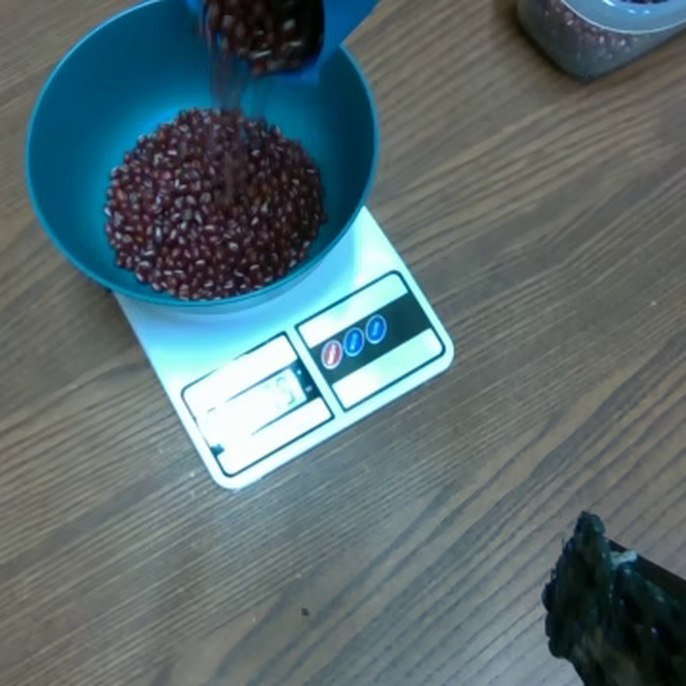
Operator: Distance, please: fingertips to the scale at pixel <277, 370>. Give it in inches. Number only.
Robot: 9.8
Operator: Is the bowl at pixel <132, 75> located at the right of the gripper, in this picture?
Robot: no
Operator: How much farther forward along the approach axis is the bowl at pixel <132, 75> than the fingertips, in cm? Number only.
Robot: 29.2
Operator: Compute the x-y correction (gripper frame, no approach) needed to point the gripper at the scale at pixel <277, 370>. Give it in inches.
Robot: right by 0.1, down by 3.6
